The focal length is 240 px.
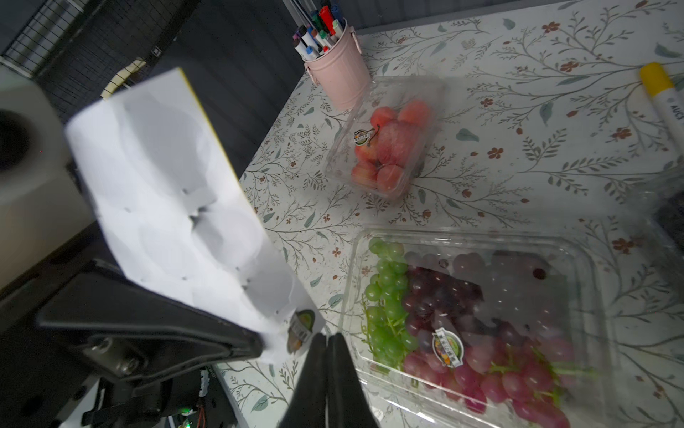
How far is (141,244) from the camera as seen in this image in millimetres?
79

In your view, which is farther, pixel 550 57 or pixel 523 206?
pixel 550 57

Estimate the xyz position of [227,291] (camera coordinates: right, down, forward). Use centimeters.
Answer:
(-3.7, 2.7, 8.5)

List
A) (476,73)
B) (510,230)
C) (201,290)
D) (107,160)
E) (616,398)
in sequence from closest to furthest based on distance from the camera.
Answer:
(107,160) → (201,290) → (616,398) → (510,230) → (476,73)

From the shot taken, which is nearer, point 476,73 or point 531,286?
point 531,286

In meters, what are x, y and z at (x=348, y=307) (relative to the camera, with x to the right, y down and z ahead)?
(0.023, 0.124, 0.328)

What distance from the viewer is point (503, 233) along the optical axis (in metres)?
0.267

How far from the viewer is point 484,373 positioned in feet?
0.664

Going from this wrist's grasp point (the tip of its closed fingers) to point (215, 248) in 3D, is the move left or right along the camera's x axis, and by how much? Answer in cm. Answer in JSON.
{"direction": "left", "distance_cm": 3.6}

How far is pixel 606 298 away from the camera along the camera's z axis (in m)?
0.209

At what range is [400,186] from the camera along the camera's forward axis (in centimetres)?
29.2

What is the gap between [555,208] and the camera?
251 mm

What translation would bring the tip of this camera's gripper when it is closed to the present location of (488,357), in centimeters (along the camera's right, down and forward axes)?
(12.6, 6.0, 9.8)

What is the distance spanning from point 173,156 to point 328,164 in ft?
1.098

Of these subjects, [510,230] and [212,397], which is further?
[212,397]

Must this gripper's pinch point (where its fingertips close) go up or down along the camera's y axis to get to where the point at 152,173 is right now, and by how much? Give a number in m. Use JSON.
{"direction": "up", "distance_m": 0.059}

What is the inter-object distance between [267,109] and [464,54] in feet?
1.607

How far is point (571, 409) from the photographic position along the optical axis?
6.81 inches

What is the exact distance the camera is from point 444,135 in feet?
1.164

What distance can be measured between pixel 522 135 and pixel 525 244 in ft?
0.432

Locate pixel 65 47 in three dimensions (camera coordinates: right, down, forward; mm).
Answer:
(-429, -244, 385)

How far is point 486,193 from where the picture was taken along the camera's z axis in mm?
292

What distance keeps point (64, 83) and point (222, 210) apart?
0.556m

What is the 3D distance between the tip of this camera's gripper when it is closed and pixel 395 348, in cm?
18.9

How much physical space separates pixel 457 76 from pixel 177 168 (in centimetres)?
44.5

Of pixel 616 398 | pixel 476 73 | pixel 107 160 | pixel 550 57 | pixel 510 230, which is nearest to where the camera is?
pixel 107 160

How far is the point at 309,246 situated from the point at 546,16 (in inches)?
18.57
